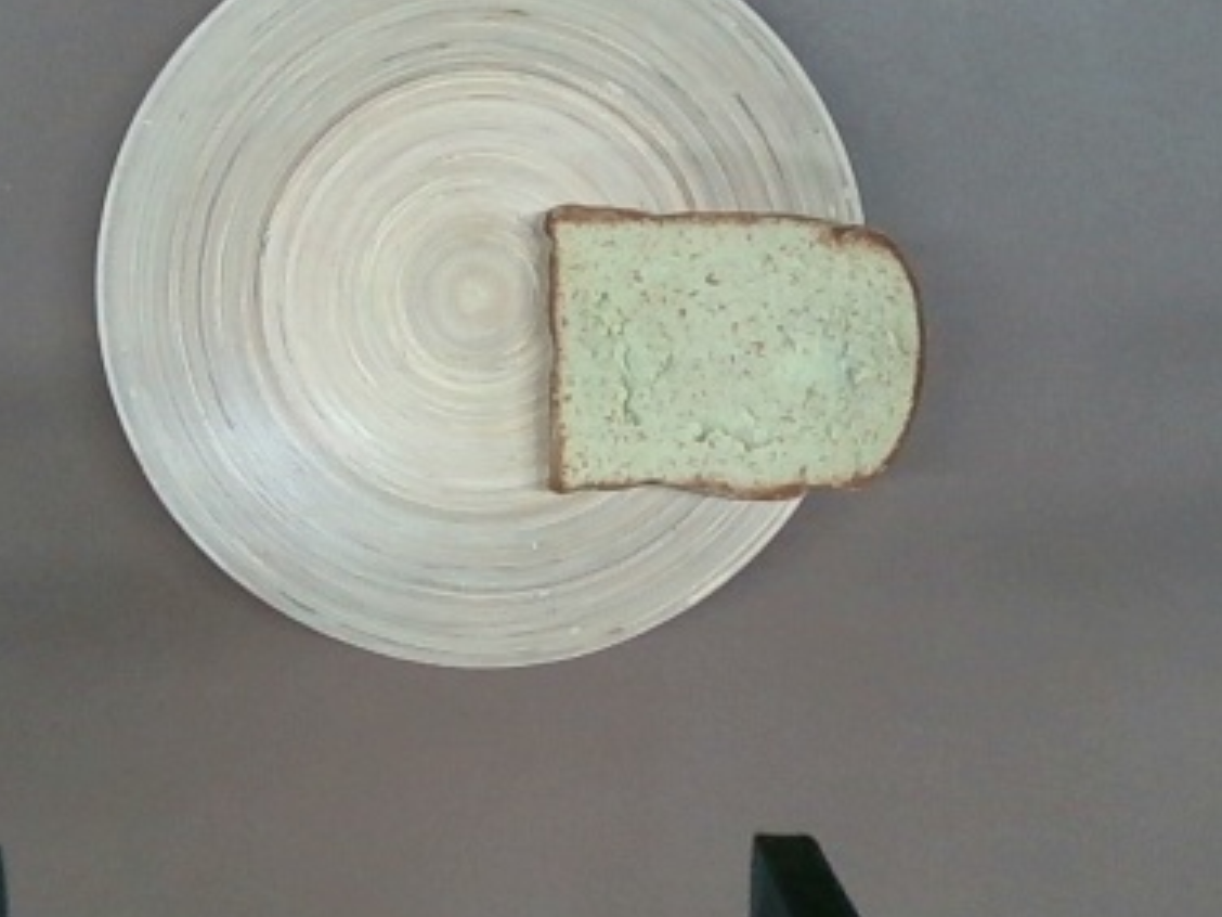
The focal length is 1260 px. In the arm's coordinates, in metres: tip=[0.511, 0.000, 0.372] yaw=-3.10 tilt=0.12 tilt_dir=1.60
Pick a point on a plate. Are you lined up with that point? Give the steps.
Plate: pixel (320, 274)
Spot straight below the gripper: (441, 353)
Error right in the picture: about -0.050 m
Error up in the picture: about 0.034 m
Picture right, in the arm's axes = (cos(yaw), sin(yaw)) = (cos(-3.10), sin(-3.10)) = (-0.999, -0.042)
Picture up, in the arm's axes = (-sin(yaw), cos(yaw)) = (0.042, -0.999)
Move = error right * picture right + error up * picture up = -0.050 * (-0.999, -0.042) + 0.034 * (0.042, -0.999) = (0.051, -0.032) m
Goal = tip + move = (0.511, 0.000) + (0.051, -0.032) = (0.562, -0.032) m
Distance to move = sqrt(0.051^2 + (-0.032)^2) = 0.060 m
Lined up (within 0.02 m)? 0.060 >= 0.02, so no
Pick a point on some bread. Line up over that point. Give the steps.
Bread: pixel (739, 349)
Spot straight below the gripper: (441, 353)
Error right in the picture: about 0.115 m
Error up in the picture: about 0.007 m
Picture right, in the arm's axes = (cos(yaw), sin(yaw)) = (cos(-3.10), sin(-3.10)) = (-0.999, -0.042)
Picture up, in the arm's axes = (-sin(yaw), cos(yaw)) = (0.042, -0.999)
Move = error right * picture right + error up * picture up = 0.115 * (-0.999, -0.042) + 0.007 * (0.042, -0.999) = (-0.115, -0.012) m
Goal = tip + move = (0.511, 0.000) + (-0.115, -0.012) = (0.396, -0.012) m
Distance to move = sqrt((-0.115)^2 + (-0.012)^2) = 0.116 m
Lined up before the move (within 0.02 m)? 0.116 >= 0.02, so no
